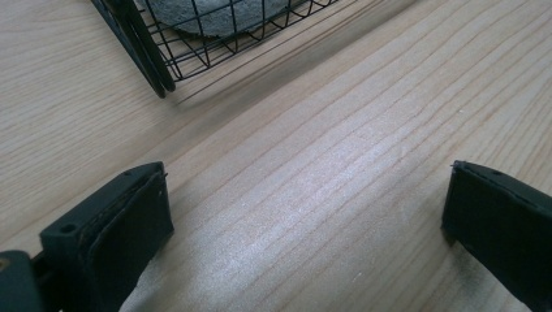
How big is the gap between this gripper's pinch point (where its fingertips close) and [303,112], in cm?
2.6

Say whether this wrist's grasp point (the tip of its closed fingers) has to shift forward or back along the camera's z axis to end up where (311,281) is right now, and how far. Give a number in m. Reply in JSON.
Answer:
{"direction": "back", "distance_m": 0.024}

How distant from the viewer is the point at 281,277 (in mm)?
90

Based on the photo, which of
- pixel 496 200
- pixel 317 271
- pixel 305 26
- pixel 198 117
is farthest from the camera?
pixel 305 26

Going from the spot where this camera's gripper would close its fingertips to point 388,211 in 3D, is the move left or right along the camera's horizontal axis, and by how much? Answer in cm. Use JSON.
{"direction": "right", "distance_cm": 3.0}

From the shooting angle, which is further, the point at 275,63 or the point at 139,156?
the point at 275,63

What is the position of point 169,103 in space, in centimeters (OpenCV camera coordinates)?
(-4.6, -2.3, 12.1)

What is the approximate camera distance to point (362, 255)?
0.092m

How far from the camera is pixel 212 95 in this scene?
0.123 metres

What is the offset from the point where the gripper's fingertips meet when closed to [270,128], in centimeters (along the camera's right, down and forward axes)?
(-1.2, -1.9, 0.1)

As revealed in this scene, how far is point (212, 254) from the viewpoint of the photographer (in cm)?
9.3

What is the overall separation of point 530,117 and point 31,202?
0.196 m

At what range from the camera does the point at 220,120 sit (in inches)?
4.60

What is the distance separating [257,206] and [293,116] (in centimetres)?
4.1

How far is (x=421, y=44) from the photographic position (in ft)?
0.441

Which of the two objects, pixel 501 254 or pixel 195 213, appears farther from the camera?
pixel 195 213

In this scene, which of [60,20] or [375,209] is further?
[60,20]

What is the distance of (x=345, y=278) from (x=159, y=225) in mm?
59

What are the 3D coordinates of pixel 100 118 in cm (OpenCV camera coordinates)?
(-7.4, -1.6, 11.8)

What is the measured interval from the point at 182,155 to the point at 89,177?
3.6 cm

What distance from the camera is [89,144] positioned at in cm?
11.2

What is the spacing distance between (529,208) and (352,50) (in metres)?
0.097

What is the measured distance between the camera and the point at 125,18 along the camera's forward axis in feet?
0.269

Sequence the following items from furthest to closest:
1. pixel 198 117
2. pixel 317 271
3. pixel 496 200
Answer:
1. pixel 198 117
2. pixel 317 271
3. pixel 496 200

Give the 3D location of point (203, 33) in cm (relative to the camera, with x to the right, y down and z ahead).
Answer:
(-3.2, -5.4, 12.2)

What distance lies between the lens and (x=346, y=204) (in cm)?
10.0

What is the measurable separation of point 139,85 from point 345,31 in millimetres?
101
